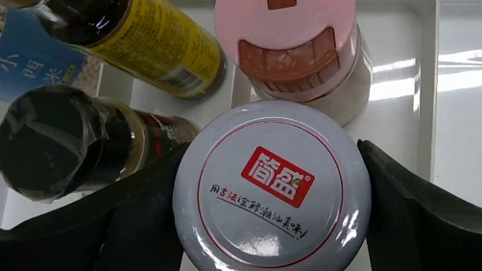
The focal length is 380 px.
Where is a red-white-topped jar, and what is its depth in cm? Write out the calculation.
Location: (285, 11)
Edge pixels: (226, 54), (356, 25)
Apparent size = sqrt((356 - 226)^2 + (54 - 25)^2) = 133 px
True size: about 4.2 cm
Depth = focal length * true size / apparent size = 380 * 4.2 / 133 = 12.0 cm
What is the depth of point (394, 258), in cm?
9.4
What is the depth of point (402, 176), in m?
0.10
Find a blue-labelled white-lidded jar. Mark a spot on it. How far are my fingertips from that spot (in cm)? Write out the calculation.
Where the fingertips would meet: at (277, 150), depth: about 14.9 cm
Blue-labelled white-lidded jar: at (273, 186), depth: about 10.5 cm
Forward = object depth - fingertip depth = 10.5 - 14.9 = -4.4 cm
Right of the fingertips: about 0.0 cm
Down from the fingertips: about 0.5 cm
Straight-line distance = sqrt(forward^2 + right^2 + down^2) = sqrt((-4.4)^2 + 0.0^2 + 0.5^2) = 4.4 cm
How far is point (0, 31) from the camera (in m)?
0.16
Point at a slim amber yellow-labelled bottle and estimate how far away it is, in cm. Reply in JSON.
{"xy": [95, 7], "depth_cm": 12.9}
